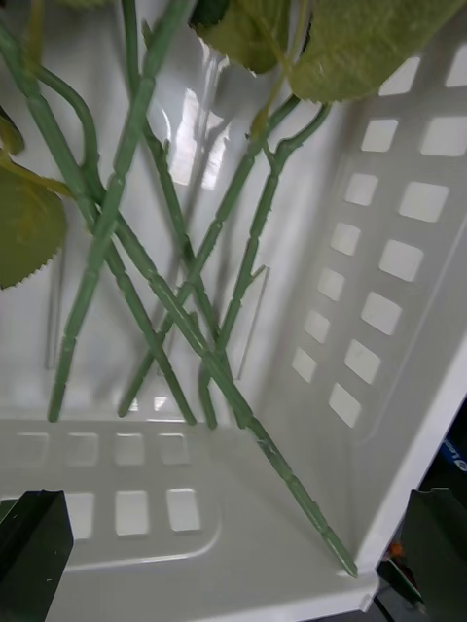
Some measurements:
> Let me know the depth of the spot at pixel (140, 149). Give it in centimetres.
about 17.4 cm
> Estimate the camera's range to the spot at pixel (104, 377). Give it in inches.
about 8.4 in
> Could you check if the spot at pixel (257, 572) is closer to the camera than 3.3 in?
no
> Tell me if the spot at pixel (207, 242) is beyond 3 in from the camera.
yes
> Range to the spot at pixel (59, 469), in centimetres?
about 19.6 cm
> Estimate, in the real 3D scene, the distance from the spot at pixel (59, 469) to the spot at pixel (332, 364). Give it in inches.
about 6.0 in
